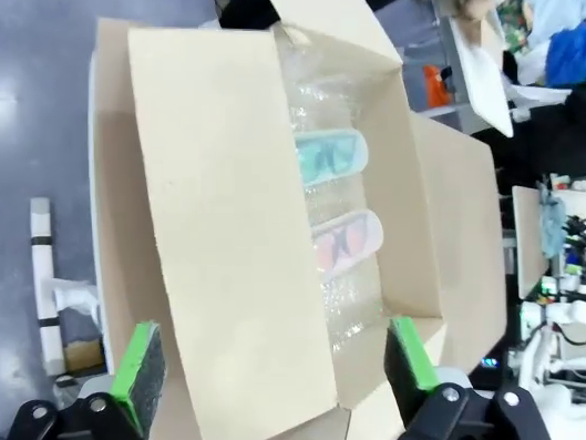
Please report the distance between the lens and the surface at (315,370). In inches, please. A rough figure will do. Approximately 13 inches.
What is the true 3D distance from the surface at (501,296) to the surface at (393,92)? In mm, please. roughly 877 millimeters
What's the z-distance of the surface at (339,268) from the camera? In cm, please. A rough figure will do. 47 centimeters, roughly.
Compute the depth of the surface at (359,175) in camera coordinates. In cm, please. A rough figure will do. Close to 57 centimeters.
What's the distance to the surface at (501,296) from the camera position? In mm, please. Around 1110 millimeters.
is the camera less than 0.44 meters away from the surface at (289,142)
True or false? True.
